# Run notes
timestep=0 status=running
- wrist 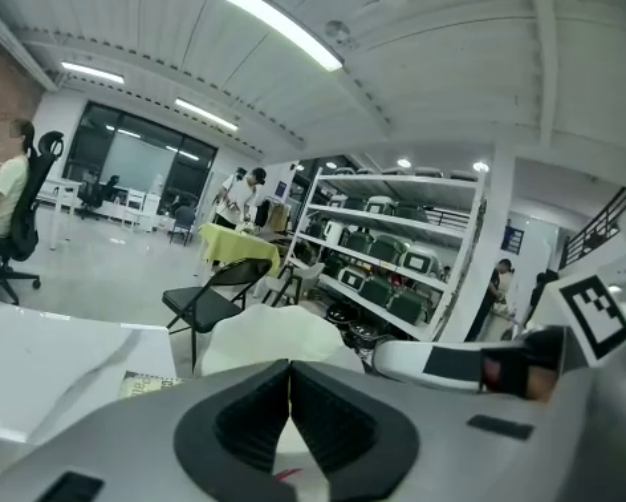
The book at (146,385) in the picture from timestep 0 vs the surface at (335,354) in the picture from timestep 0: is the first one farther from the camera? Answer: No.
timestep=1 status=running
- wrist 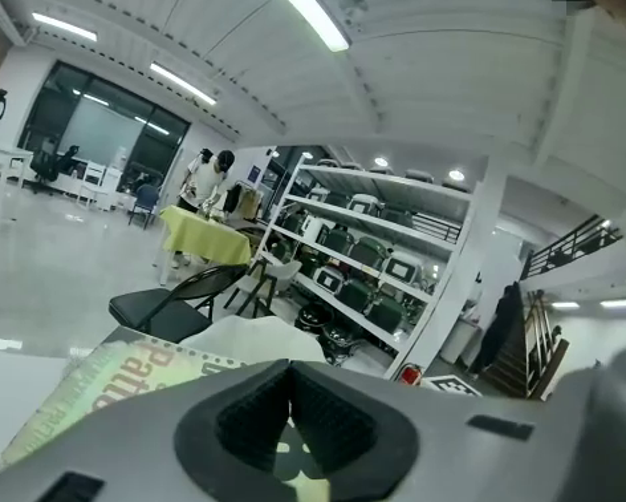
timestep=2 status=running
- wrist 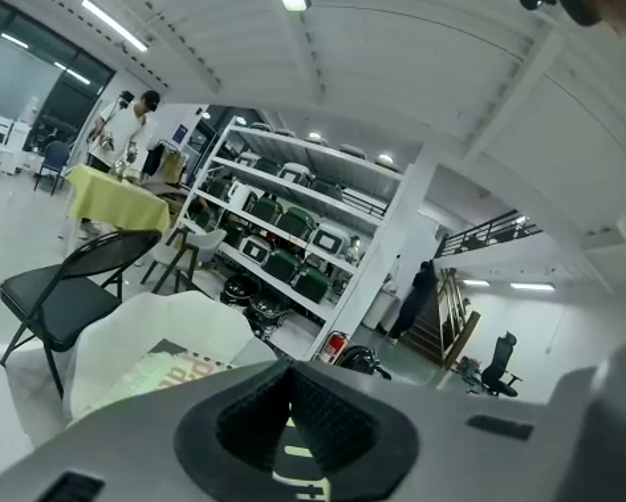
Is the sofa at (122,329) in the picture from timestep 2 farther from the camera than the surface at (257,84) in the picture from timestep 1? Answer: No.
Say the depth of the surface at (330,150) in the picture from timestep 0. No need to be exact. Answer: 3.5 metres.
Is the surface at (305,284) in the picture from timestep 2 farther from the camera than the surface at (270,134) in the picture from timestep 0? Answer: No.
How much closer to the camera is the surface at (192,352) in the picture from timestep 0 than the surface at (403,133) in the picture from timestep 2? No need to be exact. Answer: 1.3 metres.
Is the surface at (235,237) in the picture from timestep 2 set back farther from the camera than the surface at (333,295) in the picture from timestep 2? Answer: No.
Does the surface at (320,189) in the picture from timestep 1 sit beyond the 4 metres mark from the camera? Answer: No.
